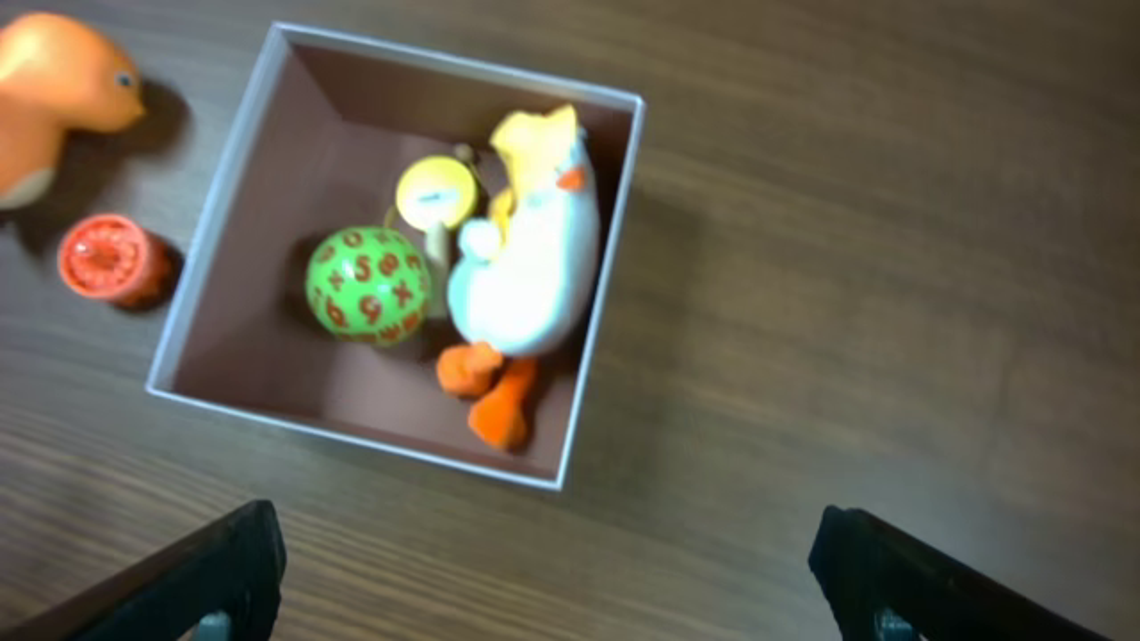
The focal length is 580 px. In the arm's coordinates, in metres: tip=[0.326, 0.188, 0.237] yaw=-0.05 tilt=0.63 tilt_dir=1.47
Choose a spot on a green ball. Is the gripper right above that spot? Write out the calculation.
Green ball: pixel (369, 276)
Going straight down, the gripper lands at: (549, 466)
Gap right in the picture: about -0.093 m
Gap up in the picture: about 0.094 m
Picture right, in the arm's axes = (cos(yaw), sin(yaw)) = (cos(-0.05), sin(-0.05)) = (0.999, -0.050)
Picture up, in the arm's axes = (-sin(yaw), cos(yaw)) = (0.050, 0.999)
Move = gap right * picture right + gap up * picture up = -0.093 * (0.999, -0.050) + 0.094 * (0.050, 0.999) = (-0.088, 0.099) m
New position = tip + move = (0.326, 0.188) + (-0.088, 0.099) = (0.238, 0.287) m
Distance to move = sqrt((-0.088)^2 + 0.099^2) = 0.132 m
Lined up (within 0.02 m)? 0.132 >= 0.02, so no
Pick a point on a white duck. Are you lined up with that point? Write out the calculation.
White duck: pixel (521, 285)
Going straight down, the gripper lands at: (549, 466)
Gap right in the picture: about -0.015 m
Gap up in the picture: about 0.087 m
Picture right, in the arm's axes = (cos(yaw), sin(yaw)) = (cos(-0.05), sin(-0.05)) = (0.999, -0.050)
Picture up, in the arm's axes = (-sin(yaw), cos(yaw)) = (0.050, 0.999)
Move = gap right * picture right + gap up * picture up = -0.015 * (0.999, -0.050) + 0.087 * (0.050, 0.999) = (-0.011, 0.088) m
New position = tip + move = (0.326, 0.188) + (-0.011, 0.088) = (0.315, 0.276) m
Distance to move = sqrt((-0.011)^2 + 0.088^2) = 0.089 m
Lined up (within 0.02 m)? 0.089 >= 0.02, so no
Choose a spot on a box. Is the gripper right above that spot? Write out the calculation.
Box: pixel (362, 104)
Going straight down, the gripper lands at: (549, 466)
Gap right in the picture: about -0.116 m
Gap up in the picture: about 0.212 m
Picture right, in the arm's axes = (cos(yaw), sin(yaw)) = (cos(-0.05), sin(-0.05)) = (0.999, -0.050)
Picture up, in the arm's axes = (-sin(yaw), cos(yaw)) = (0.050, 0.999)
Move = gap right * picture right + gap up * picture up = -0.116 * (0.999, -0.050) + 0.212 * (0.050, 0.999) = (-0.105, 0.218) m
New position = tip + move = (0.326, 0.188) + (-0.105, 0.218) = (0.221, 0.406) m
Distance to move = sqrt((-0.105)^2 + 0.218^2) = 0.242 m
Lined up (within 0.02 m)? 0.242 >= 0.02, so no
